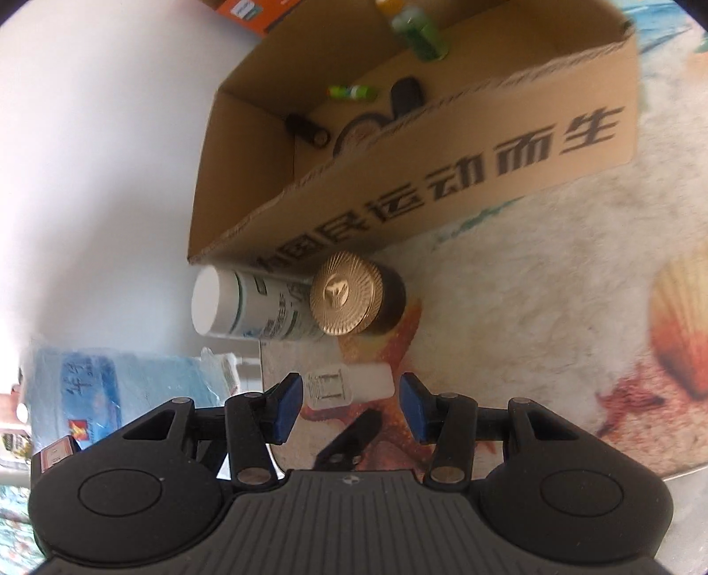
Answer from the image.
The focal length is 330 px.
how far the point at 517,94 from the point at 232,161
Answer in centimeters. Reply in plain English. Roughly 27 cm in a straight line.
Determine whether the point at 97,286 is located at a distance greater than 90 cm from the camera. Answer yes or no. No.
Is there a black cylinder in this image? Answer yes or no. Yes.
